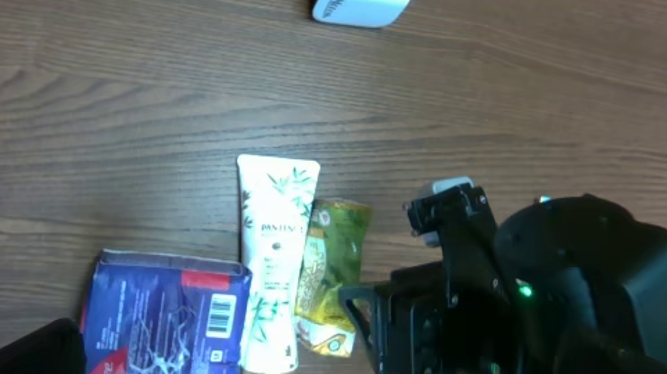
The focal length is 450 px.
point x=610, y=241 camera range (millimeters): 186
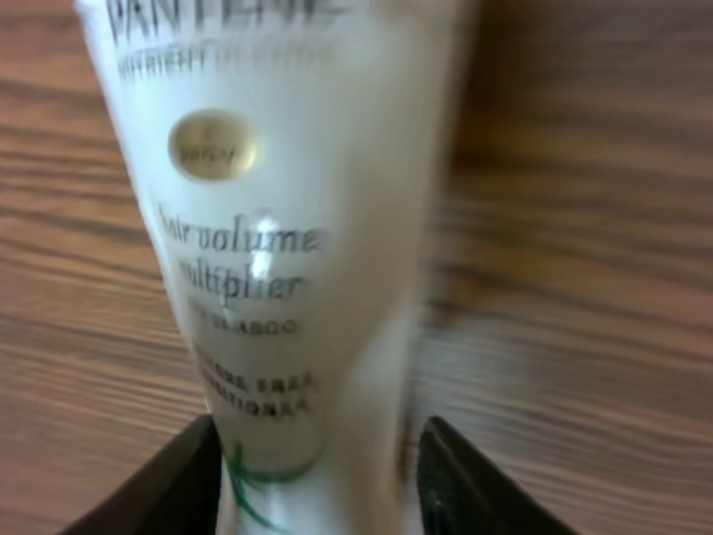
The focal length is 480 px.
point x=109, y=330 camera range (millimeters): 127
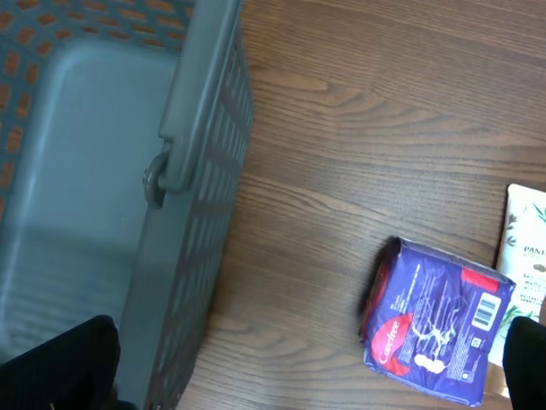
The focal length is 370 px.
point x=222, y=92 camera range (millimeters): 221
